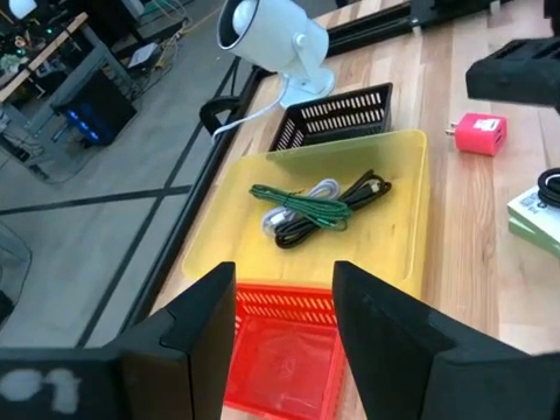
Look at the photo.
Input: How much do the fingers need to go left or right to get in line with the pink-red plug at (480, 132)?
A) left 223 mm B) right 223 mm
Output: B
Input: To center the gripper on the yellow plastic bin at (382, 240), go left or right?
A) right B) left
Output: A
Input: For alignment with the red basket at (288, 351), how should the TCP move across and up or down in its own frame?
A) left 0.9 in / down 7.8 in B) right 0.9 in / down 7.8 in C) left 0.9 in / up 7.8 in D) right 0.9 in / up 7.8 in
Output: B
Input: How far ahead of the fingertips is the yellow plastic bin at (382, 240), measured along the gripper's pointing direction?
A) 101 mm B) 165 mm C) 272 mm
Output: C
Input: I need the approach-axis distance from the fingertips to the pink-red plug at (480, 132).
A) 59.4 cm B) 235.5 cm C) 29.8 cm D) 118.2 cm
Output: C
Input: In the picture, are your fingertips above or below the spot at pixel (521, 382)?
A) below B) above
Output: B
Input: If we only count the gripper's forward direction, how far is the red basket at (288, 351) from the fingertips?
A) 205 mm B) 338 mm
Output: A
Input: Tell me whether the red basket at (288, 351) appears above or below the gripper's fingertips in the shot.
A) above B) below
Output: B
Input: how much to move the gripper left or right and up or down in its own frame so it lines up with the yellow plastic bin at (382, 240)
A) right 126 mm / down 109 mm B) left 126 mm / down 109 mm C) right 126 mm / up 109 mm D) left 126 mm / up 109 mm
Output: A
